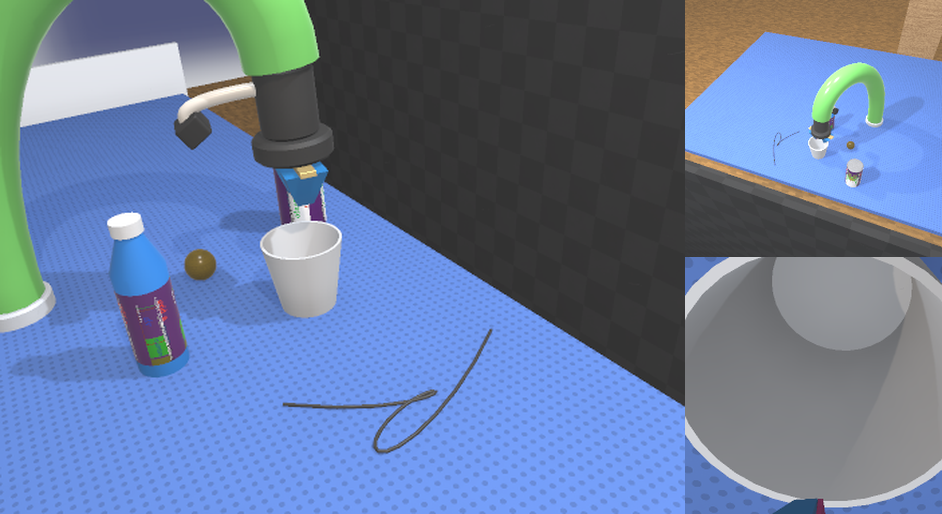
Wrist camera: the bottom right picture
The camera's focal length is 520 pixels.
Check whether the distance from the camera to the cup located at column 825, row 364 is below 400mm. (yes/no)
yes

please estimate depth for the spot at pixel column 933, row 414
171mm

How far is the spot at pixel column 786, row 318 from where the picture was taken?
226mm

